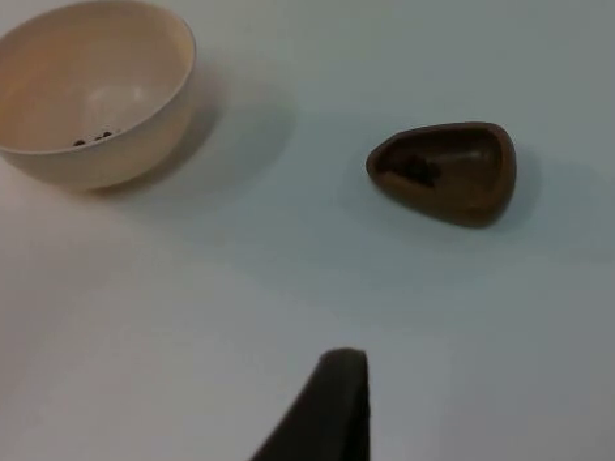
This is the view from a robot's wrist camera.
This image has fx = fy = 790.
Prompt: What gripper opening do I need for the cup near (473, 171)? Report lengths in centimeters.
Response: About 9.2 cm

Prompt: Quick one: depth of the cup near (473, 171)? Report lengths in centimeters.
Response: About 50.8 cm

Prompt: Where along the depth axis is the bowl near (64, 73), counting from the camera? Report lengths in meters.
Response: About 0.563 m

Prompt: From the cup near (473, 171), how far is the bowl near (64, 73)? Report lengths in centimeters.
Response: About 29.6 cm

